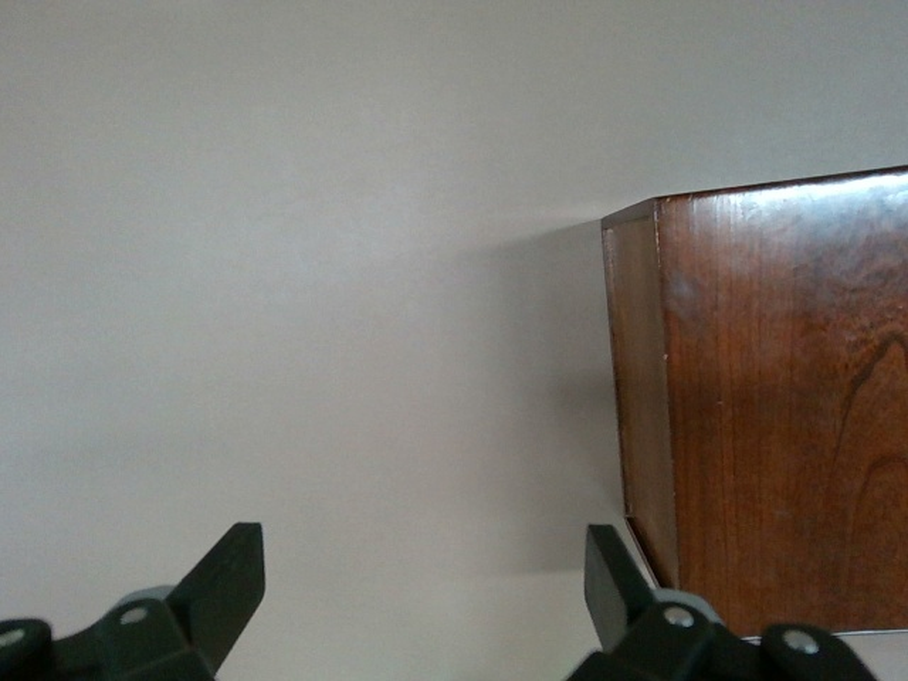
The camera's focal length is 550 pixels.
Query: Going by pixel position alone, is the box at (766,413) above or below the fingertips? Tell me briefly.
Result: The box at (766,413) appears above the fingertips in the frame.
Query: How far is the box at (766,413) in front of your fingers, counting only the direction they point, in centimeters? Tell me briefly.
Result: 23.4 cm along the approach axis.
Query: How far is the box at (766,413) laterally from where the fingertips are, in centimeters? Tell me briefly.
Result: Looks like 23.4 cm to the right.
